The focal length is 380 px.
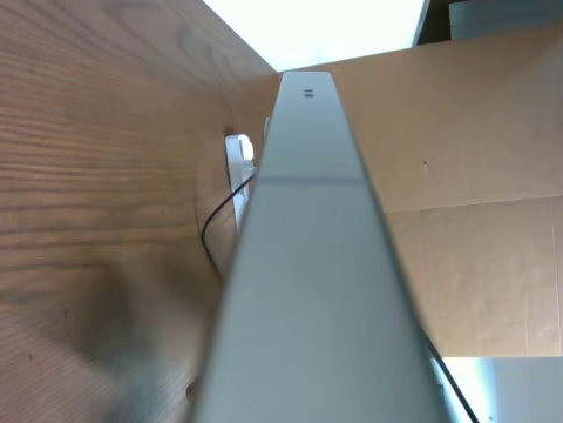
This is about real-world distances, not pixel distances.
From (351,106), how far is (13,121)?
2.862 ft

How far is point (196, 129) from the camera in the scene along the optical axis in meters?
0.551

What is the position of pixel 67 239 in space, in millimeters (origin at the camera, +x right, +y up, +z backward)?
(-166, -22, -309)

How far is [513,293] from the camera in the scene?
3.118 ft

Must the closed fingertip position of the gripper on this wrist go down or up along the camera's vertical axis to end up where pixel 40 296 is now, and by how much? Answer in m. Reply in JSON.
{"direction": "down", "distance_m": 0.026}

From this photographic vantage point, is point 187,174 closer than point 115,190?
No

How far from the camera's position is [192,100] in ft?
1.814

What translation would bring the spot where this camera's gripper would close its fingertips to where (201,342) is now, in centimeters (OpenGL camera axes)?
(-10.9, -13.5, -40.4)

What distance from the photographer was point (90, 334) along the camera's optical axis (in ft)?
1.052

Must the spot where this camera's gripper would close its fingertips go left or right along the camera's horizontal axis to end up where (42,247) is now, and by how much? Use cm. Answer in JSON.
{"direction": "left", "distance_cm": 17.7}

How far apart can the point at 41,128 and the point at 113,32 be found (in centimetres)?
15.2

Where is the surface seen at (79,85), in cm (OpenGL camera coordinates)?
(-17.3, 10.9, -34.0)

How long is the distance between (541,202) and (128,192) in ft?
3.141

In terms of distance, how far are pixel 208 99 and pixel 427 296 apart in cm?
76.6

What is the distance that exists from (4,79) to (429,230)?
937 mm

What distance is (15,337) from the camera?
0.259m

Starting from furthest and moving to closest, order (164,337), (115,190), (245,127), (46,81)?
(245,127)
(164,337)
(115,190)
(46,81)

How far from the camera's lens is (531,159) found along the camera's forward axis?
2.960 ft

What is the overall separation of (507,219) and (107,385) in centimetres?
95.4

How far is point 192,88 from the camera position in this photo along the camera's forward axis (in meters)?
0.553

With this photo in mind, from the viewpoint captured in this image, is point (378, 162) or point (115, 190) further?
point (378, 162)

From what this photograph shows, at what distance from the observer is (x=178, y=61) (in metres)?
0.523

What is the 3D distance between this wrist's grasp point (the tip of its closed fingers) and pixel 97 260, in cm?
29.3

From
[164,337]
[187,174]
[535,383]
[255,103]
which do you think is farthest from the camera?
[535,383]

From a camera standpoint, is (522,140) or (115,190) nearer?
(115,190)

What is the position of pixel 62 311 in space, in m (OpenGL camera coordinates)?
(-0.163, -0.075, -0.297)

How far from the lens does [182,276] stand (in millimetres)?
471
